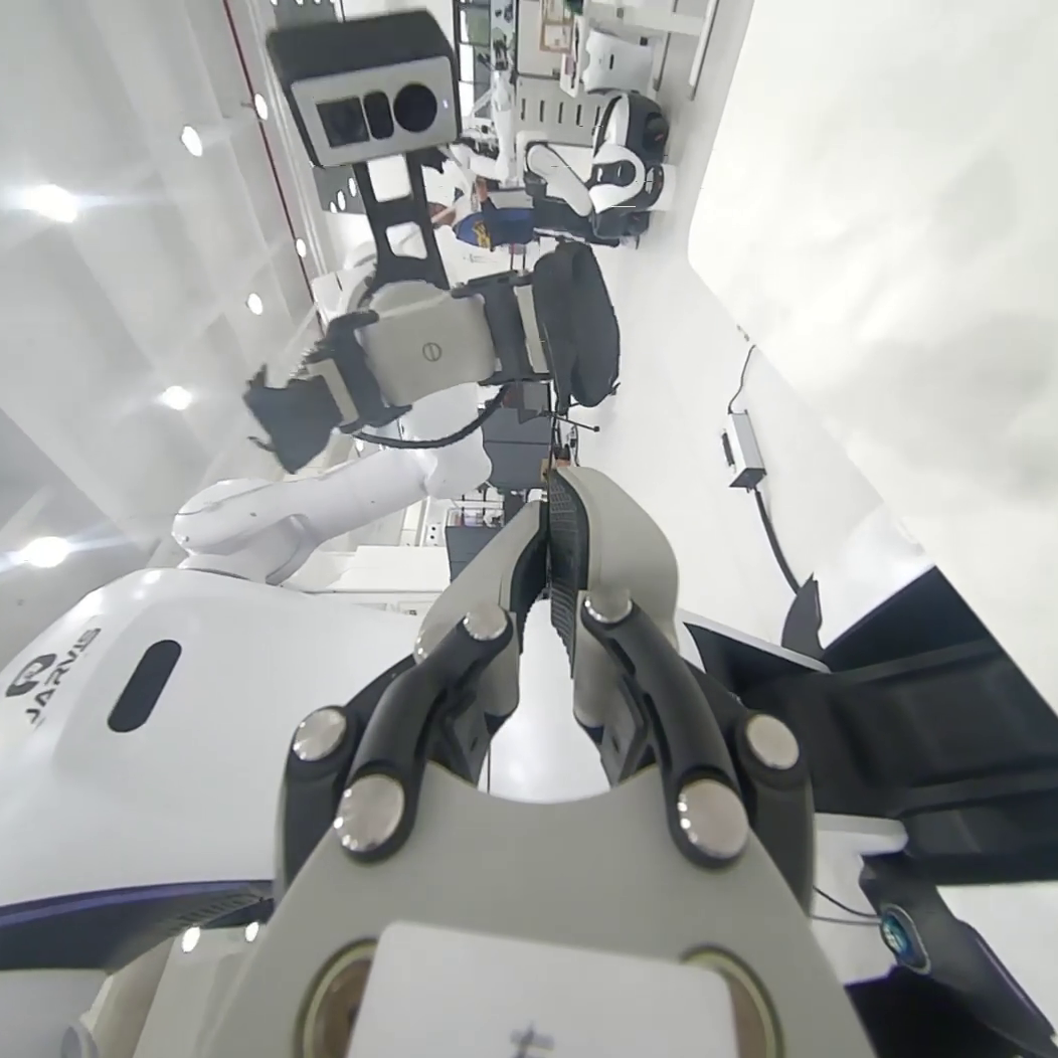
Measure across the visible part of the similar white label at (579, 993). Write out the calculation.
Real size ≈ 3.7 cm
Opposite edges: (364, 993), (730, 993)
Apparent size = 730 - 364 = 366 px
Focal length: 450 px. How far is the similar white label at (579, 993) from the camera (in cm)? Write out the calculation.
Depth = focal length * real size / apparent size = 450 * 3.7 / 366 = 4.5 cm
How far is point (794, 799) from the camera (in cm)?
6.4
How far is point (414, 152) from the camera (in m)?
0.196
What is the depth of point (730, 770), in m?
0.063
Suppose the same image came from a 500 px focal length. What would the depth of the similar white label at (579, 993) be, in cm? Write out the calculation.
Depth = focal length * real size / apparent size = 500 * 3.7 / 366 = 5.1 cm
